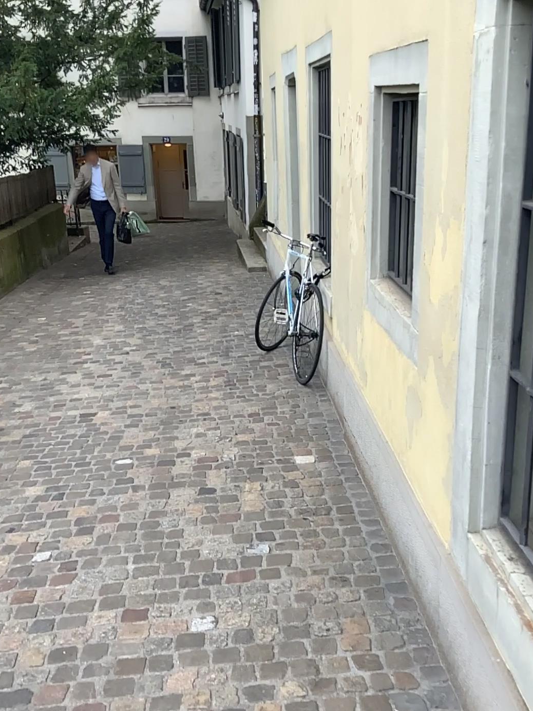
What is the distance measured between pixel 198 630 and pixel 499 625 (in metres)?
1.12

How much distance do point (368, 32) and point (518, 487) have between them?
210 cm

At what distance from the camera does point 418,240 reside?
269 cm

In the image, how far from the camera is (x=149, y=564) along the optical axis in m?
3.16

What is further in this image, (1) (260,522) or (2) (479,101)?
(1) (260,522)

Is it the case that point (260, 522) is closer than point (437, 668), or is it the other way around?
point (437, 668)

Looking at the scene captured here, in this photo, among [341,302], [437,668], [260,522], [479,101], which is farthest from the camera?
[341,302]

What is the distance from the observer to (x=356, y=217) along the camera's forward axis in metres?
3.95

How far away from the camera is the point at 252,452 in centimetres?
425

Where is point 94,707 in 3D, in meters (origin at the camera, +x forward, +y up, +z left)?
(2.35, -1.02, 0.50)

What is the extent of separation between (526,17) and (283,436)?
288cm

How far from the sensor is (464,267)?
2.11 metres

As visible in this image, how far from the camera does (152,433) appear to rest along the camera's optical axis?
462 cm

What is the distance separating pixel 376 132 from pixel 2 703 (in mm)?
2523

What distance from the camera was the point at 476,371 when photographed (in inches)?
84.0

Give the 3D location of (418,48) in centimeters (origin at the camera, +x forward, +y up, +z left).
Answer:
(266, 98, -48)

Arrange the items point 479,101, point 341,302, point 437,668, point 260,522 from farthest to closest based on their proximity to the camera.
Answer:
point 341,302 > point 260,522 > point 437,668 > point 479,101

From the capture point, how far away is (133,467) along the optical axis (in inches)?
163

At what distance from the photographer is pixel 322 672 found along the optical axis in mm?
2437

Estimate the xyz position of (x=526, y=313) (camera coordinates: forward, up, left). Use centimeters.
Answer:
(204, 10, -65)

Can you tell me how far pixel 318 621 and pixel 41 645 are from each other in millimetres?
920

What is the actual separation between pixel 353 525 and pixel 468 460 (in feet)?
4.30
